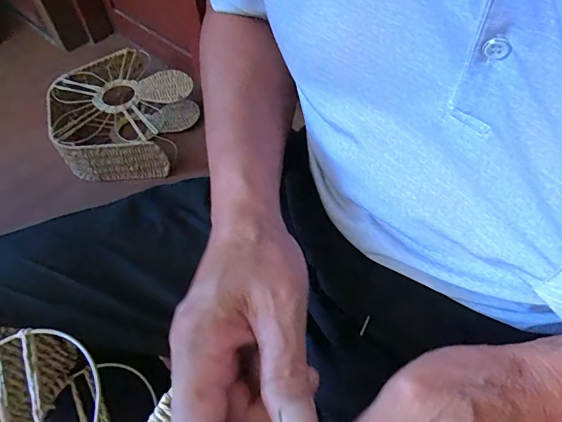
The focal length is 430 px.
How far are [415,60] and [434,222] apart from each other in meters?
0.10

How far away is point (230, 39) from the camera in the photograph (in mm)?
364

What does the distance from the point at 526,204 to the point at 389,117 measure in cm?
9.6

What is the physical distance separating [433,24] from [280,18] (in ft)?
0.38

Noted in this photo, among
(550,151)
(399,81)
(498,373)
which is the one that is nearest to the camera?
(550,151)

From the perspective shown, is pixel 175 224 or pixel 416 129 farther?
pixel 175 224

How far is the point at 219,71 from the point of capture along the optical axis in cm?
36.2

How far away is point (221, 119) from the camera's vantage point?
0.33 metres

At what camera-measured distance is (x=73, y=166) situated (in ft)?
3.29

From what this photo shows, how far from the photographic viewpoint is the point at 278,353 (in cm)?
21.7

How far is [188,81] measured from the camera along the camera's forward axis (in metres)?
1.06

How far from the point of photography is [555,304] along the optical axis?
227 mm

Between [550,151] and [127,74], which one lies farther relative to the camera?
[127,74]

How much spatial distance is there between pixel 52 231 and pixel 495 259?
0.35m

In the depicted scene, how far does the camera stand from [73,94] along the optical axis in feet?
3.43

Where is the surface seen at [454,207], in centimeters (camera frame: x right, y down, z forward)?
(10.3, -0.2, 25.6)

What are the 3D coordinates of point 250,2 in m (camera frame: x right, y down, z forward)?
(-0.024, -0.169, 0.348)

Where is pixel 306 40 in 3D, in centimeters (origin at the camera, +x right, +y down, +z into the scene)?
(1.7, -11.4, 28.7)

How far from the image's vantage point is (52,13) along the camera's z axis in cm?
131.7

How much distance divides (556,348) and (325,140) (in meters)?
0.20

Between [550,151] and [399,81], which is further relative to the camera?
[399,81]

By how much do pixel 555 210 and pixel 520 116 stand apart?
0.05 meters

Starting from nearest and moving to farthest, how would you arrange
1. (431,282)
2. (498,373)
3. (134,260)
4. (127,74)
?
(498,373), (431,282), (134,260), (127,74)
